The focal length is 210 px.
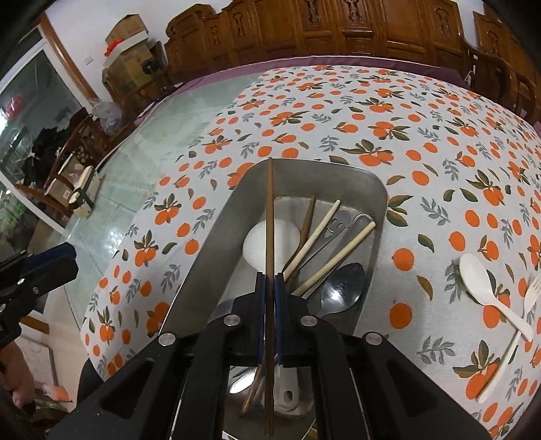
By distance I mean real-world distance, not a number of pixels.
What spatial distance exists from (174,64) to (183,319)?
195.2 centimetres

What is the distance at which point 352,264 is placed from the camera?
14.8 cm

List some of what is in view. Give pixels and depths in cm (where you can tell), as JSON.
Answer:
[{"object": "metal tray", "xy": [209, 243], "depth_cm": 16.0}, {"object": "dark wooden chopstick", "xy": [306, 223], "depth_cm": 19.3}, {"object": "white plastic fork", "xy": [517, 334]}, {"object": "steel spoon", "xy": [342, 284], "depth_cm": 14.6}, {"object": "white ladle", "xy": [256, 240], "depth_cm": 17.9}, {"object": "white plastic spoon", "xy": [479, 280]}]

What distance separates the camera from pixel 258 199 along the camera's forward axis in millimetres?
206

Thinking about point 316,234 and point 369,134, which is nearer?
point 316,234

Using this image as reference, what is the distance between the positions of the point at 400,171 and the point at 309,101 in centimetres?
22.3

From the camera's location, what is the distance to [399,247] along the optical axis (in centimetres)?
15.8

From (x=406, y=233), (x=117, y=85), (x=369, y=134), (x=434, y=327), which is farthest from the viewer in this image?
(x=117, y=85)

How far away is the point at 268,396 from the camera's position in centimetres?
8.3

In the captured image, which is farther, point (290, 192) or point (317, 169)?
point (290, 192)

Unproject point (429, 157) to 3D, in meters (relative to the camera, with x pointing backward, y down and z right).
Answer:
(-0.191, -0.089, 0.201)

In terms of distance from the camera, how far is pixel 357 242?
0.17 m

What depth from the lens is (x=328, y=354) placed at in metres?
0.06

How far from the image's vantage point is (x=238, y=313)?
0.287 ft

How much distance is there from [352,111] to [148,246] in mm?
368

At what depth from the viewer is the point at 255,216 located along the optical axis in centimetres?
21.2

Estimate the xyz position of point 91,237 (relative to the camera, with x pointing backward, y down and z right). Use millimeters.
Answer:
(-356, 20, -416)

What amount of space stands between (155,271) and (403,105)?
45.7 cm
